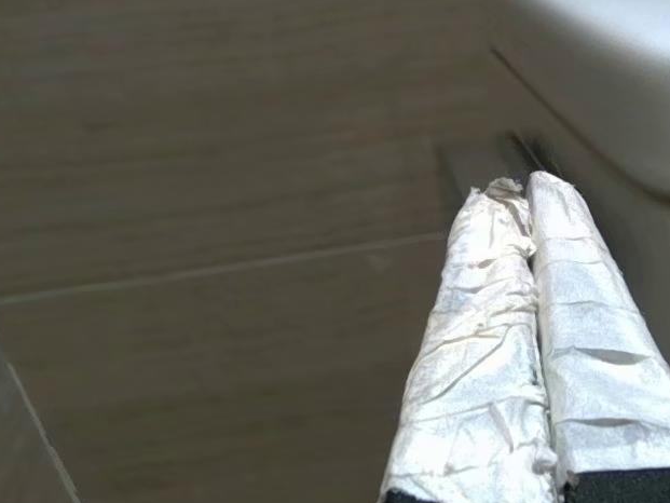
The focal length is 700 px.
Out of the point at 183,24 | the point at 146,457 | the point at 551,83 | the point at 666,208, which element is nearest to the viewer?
the point at 666,208

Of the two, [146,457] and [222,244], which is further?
[146,457]

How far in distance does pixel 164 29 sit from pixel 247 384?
21.9 centimetres

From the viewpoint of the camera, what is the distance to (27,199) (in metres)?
0.395

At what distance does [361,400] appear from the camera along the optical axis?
1.535ft

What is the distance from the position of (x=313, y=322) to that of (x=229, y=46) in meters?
0.169

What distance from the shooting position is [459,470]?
7.8 centimetres

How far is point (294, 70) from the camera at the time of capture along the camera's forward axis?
364 millimetres

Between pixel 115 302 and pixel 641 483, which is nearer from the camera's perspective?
pixel 641 483

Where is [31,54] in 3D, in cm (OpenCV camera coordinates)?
(-14.2, -9.4, 35.9)

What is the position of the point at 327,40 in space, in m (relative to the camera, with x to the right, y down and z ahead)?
(-0.003, -0.106, 0.357)

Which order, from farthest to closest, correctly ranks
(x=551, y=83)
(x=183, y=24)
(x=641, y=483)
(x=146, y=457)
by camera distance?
1. (x=146, y=457)
2. (x=183, y=24)
3. (x=551, y=83)
4. (x=641, y=483)

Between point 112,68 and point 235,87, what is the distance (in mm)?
58

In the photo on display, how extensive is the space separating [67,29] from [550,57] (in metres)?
0.259

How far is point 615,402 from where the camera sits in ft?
0.265

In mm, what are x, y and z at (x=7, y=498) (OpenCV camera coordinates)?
(-176, 135, 418)

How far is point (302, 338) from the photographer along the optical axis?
0.443m

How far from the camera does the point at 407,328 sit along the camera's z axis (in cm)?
44.2

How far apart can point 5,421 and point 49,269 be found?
0.092 metres

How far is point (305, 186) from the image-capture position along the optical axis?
39.5 cm

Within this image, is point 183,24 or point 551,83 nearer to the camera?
point 551,83

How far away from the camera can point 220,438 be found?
47.8cm

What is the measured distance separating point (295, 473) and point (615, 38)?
416mm
